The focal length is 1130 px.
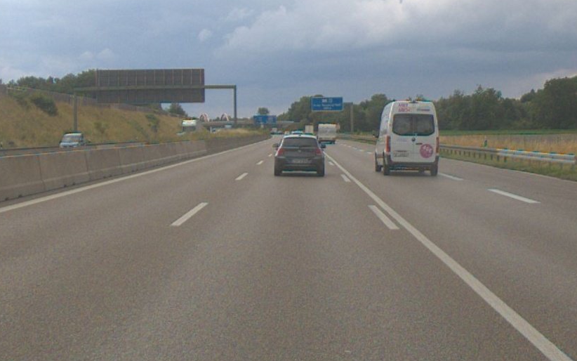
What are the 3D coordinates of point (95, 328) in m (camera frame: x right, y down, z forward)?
(-1.55, 1.13, 9.25)

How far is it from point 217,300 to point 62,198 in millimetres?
16922

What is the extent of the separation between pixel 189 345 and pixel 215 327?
718 mm

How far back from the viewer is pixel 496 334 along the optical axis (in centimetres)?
904

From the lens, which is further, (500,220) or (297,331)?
(500,220)

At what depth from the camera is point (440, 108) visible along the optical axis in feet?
133

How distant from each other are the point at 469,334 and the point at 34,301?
4.14m

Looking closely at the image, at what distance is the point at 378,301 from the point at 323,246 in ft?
16.7

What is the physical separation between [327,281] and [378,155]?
107 feet

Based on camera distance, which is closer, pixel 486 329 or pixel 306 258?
pixel 486 329

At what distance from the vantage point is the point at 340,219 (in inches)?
838

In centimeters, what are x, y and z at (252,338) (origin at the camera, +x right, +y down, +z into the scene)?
(-28, 117, 892)

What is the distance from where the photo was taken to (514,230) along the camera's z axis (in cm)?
1935

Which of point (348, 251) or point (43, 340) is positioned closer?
point (43, 340)

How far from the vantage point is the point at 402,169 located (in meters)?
40.2

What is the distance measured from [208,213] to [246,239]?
533cm

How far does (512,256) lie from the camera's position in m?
15.1

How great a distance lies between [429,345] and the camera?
857 centimetres

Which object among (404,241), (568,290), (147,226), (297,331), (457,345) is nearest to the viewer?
(457,345)

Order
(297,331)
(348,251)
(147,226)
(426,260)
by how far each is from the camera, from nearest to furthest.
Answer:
(297,331) → (426,260) → (348,251) → (147,226)

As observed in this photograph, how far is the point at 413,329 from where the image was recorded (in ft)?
30.5

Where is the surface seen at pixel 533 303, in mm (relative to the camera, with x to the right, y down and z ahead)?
(2314, 1106, 10666)

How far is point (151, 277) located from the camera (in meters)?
12.4
